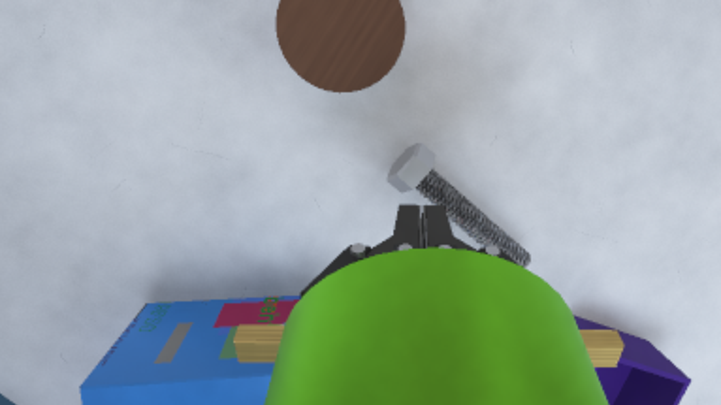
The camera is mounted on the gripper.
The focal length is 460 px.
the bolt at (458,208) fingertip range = 0.086 m
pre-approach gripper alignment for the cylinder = left 0.037 m, up 0.052 m
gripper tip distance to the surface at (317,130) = 0.106 m
